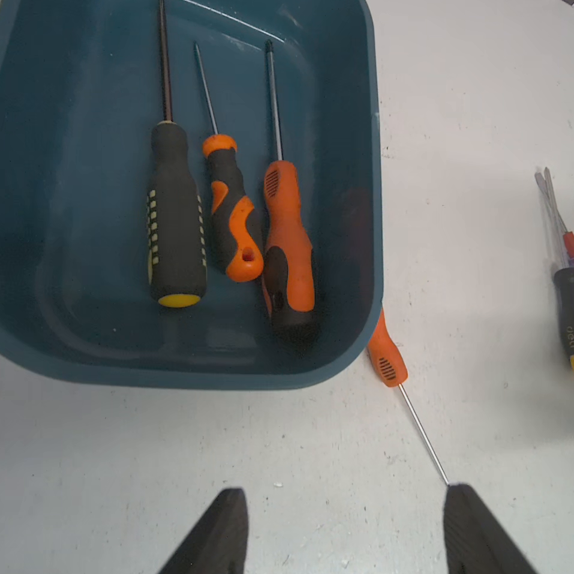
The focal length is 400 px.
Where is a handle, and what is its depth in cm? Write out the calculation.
Pixel: (174, 200)
Edges: (172, 122), (178, 307)
Size in pixels = sqrt((178 - 172)^2 + (307 - 122)^2) = 185 px
Actual size ≈ 9.6 cm
Depth = focal length * actual size / size in pixels = 400 * 9.6 / 185 = 20.8 cm
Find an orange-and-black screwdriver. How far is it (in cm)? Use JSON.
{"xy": [287, 280], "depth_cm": 21.6}
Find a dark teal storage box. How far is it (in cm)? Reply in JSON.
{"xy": [42, 263], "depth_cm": 19.2}
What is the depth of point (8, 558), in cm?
16.4
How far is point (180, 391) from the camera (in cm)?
20.8
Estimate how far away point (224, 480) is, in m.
0.207
